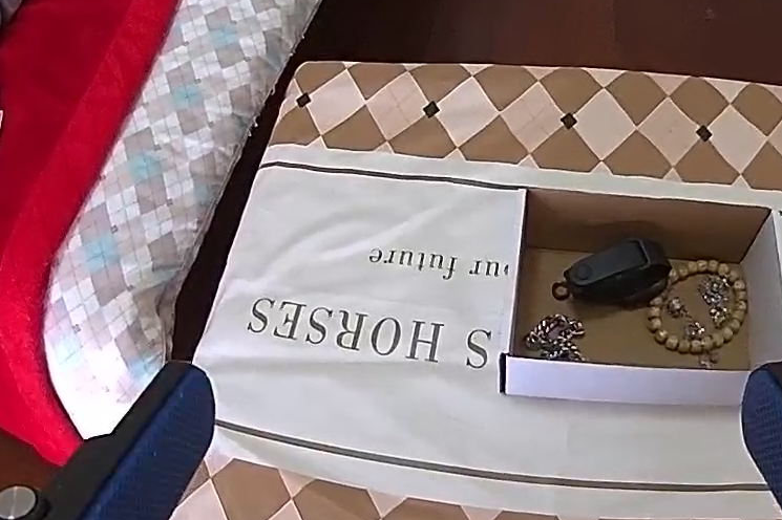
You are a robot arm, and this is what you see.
Suppose I mirror this picture across its vertical axis. Would the black pouch then appear on the left or right? Left.
Which way should the gripper drift, left or right, to steer clear of the black pouch? Left.
For the part of the shallow cardboard box located at (x=624, y=382) to be deleted by the crop, which half of the frame should be trimmed off, right or left? Right.
